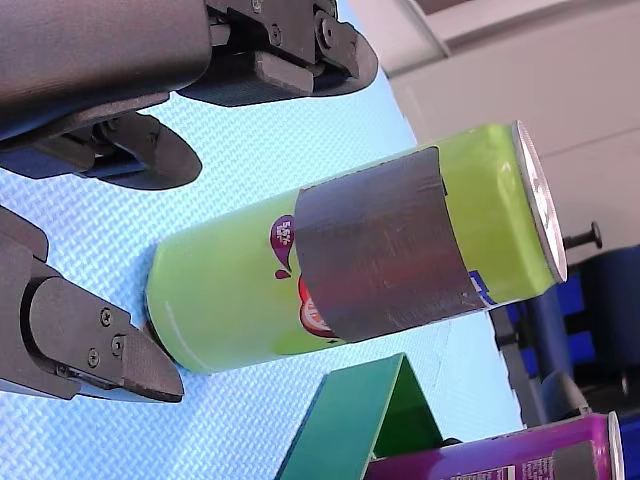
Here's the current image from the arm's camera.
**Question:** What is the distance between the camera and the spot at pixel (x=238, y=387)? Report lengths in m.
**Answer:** ~0.279 metres

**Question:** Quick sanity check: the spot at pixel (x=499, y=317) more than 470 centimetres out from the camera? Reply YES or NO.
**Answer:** NO

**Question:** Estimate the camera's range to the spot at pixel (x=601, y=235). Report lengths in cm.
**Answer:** ~213.6 centimetres

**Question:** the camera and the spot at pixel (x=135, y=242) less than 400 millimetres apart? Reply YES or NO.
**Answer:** YES

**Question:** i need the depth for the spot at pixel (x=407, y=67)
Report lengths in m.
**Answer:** ~2.207 metres

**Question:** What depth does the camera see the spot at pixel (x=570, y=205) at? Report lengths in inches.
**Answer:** ~84.4 inches

